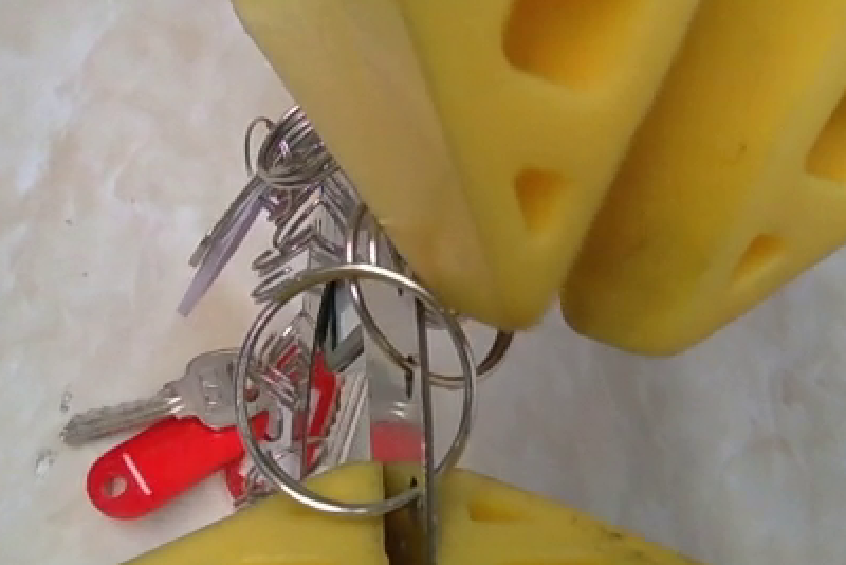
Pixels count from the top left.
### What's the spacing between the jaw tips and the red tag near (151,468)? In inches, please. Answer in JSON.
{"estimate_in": 5.3}

